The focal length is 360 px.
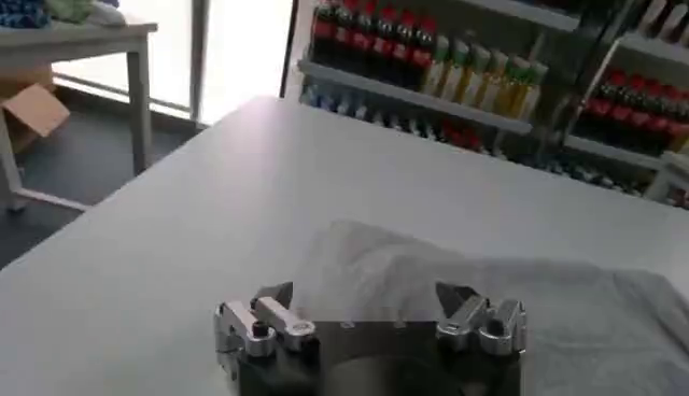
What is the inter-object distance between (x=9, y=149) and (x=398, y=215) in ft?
4.68

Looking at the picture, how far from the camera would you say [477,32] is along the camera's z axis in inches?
59.86

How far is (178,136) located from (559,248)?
2.18 meters

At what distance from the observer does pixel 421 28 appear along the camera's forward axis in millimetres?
1241

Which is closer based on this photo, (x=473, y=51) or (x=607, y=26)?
(x=607, y=26)

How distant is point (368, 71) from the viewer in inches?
51.56

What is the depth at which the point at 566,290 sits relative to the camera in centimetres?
31.8

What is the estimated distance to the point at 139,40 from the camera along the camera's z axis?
925mm

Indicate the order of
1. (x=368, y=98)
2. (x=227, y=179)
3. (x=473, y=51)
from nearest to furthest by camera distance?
(x=227, y=179) → (x=473, y=51) → (x=368, y=98)

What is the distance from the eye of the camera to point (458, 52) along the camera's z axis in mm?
1244

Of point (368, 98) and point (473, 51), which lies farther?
point (368, 98)

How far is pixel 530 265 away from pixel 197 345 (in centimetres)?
29.4

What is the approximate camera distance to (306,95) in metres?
1.50

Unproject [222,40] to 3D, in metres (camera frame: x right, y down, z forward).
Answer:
(-0.666, -0.879, 1.911)

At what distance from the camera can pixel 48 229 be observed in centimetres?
124.9

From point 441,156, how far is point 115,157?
1751mm

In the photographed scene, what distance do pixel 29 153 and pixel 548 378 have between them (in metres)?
2.12

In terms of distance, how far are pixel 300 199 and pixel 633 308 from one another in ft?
1.06

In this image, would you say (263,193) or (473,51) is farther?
(473,51)

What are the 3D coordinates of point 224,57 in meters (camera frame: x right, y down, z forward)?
(-0.669, -0.802, 1.953)

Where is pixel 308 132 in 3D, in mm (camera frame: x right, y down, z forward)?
(-54, -101, 514)

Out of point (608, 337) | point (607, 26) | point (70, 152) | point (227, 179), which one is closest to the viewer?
point (608, 337)

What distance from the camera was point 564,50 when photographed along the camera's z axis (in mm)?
1210
